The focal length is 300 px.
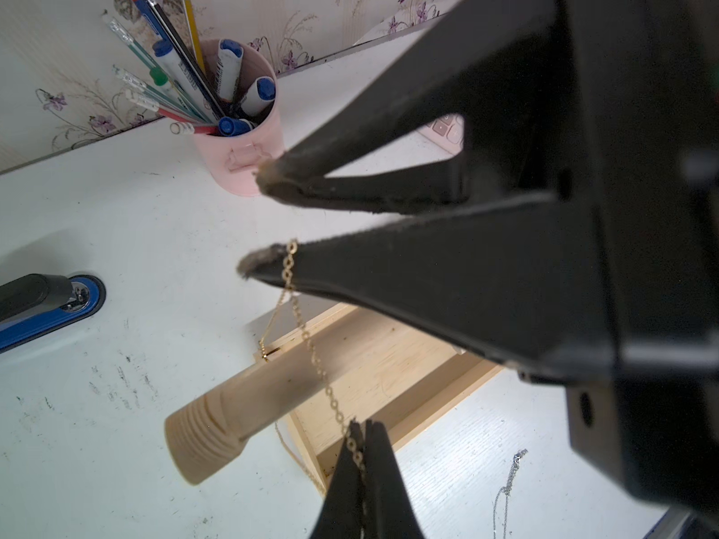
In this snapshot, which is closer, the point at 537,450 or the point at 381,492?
the point at 381,492

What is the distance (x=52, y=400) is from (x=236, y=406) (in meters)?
0.332

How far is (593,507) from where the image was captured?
361 mm

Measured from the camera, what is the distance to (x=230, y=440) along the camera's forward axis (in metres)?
0.097

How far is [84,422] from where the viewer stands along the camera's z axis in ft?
0.986

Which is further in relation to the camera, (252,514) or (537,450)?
(537,450)

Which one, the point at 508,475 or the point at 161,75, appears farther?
the point at 508,475

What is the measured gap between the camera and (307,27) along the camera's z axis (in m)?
0.379

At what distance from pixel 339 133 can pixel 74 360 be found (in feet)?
1.254

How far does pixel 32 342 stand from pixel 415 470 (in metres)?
0.409

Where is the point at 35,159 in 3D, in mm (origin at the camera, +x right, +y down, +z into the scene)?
(-349, -111, 334)

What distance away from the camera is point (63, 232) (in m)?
0.328

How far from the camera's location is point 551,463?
0.363 metres

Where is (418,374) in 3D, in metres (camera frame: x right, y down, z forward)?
(0.070, 0.115, 0.355)

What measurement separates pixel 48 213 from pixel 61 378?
16.3 cm

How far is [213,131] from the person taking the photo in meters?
0.258

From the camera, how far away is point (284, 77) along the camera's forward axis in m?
0.403
